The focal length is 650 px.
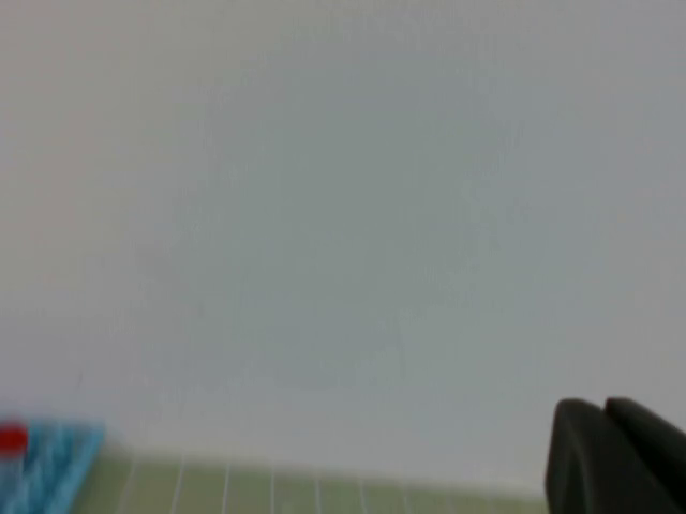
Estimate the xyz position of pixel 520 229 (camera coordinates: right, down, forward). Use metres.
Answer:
(0.164, -0.031, 0.574)

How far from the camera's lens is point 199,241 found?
1.830 ft

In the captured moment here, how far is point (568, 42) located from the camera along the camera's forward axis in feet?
1.710

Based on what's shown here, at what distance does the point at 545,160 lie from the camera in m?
0.553

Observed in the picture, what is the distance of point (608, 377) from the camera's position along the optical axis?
0.637 meters

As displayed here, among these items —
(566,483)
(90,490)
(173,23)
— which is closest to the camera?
(566,483)

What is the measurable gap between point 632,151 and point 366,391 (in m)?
0.321

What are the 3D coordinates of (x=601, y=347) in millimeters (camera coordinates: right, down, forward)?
(256, 79, 624)

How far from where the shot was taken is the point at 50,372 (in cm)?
59.4

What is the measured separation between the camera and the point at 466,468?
66.8cm

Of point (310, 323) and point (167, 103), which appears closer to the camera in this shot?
point (167, 103)

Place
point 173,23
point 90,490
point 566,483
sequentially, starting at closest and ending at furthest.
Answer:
point 566,483 < point 173,23 < point 90,490

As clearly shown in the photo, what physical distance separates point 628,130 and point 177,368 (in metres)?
0.449

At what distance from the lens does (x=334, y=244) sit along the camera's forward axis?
1.860ft

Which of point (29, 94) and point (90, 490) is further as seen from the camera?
point (90, 490)

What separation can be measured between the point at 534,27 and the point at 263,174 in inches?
9.65

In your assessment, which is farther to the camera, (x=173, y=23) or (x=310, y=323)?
(x=310, y=323)

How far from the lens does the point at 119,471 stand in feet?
1.988

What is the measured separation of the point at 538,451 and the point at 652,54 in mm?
390

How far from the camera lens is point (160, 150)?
52.7 cm

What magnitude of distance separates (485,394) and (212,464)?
276 millimetres

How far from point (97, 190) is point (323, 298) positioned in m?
0.212

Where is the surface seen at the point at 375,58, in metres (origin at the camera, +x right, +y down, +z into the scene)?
(0.033, -0.164, 0.514)
